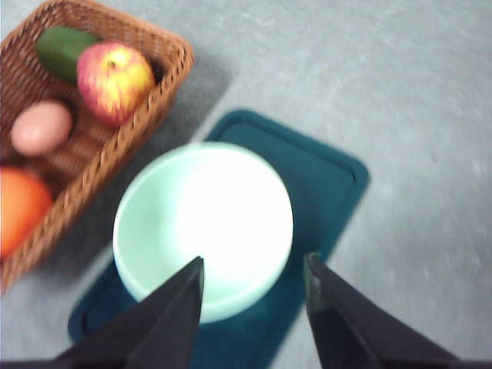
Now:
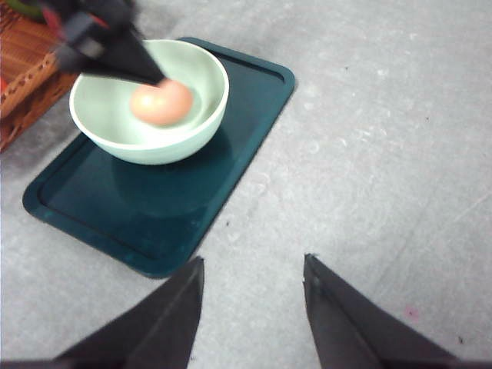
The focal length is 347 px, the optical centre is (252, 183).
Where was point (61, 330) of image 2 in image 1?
out of view
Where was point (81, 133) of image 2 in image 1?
hidden
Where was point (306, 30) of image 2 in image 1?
[384, 97]
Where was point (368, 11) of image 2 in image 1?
[465, 69]
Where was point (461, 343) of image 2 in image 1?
out of view
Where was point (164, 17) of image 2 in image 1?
[216, 73]
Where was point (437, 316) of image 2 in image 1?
out of view
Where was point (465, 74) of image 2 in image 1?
out of view
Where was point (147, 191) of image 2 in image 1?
hidden
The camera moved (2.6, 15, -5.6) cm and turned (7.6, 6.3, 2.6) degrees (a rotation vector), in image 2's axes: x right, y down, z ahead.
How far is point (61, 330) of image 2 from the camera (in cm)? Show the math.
Same point in image 1: out of view, so can't triangulate
Depth by eye ~ 25.4 cm
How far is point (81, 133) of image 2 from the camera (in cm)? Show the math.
Same point in image 1: hidden, so can't triangulate
Depth by eye ~ 35.0 cm
